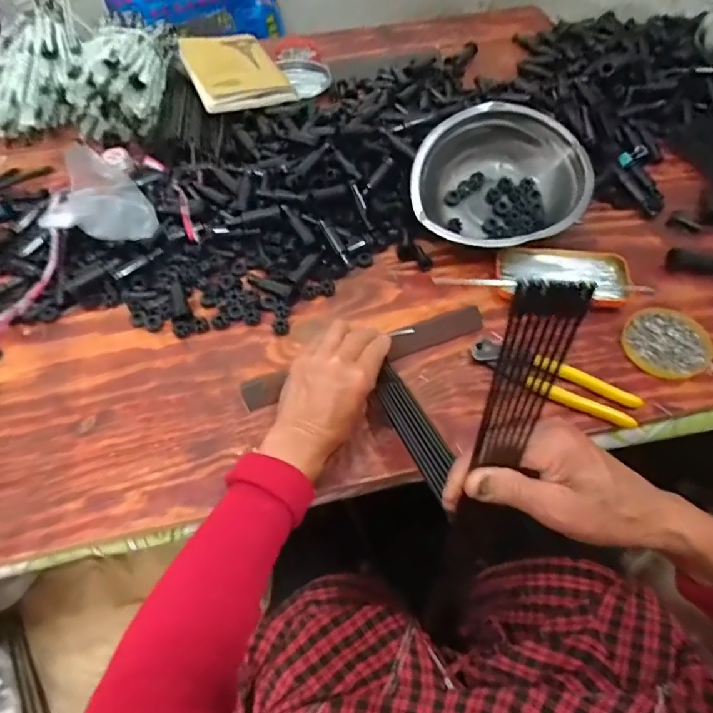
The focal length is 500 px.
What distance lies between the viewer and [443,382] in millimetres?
517

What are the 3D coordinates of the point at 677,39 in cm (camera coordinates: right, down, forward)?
(55.5, -54.8, 86.3)

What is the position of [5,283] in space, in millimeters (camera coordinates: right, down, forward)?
(-429, -90, 610)

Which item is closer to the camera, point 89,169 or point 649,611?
point 649,611

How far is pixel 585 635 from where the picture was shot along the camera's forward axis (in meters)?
0.48

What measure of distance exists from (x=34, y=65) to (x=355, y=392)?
75.6cm

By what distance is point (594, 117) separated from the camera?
2.354 ft

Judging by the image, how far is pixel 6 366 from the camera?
1.787ft

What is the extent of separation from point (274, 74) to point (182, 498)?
72.9cm

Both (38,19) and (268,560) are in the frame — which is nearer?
(268,560)

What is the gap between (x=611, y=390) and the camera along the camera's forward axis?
19.01 inches

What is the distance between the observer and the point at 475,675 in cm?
51.7

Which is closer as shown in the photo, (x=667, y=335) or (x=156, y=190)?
(x=667, y=335)

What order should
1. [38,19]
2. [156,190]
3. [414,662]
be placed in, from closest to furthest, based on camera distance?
[414,662]
[156,190]
[38,19]

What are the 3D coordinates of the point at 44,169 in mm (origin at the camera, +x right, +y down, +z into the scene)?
(-471, -281, 752)

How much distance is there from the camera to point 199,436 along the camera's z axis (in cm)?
49.0

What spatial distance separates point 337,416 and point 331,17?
1.88 meters

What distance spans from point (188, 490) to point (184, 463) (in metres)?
0.03

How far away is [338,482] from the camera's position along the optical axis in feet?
1.49

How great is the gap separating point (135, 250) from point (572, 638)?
63.9cm

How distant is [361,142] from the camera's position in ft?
2.18

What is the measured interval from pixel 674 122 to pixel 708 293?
360mm

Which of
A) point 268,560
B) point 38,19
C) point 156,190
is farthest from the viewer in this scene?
point 38,19
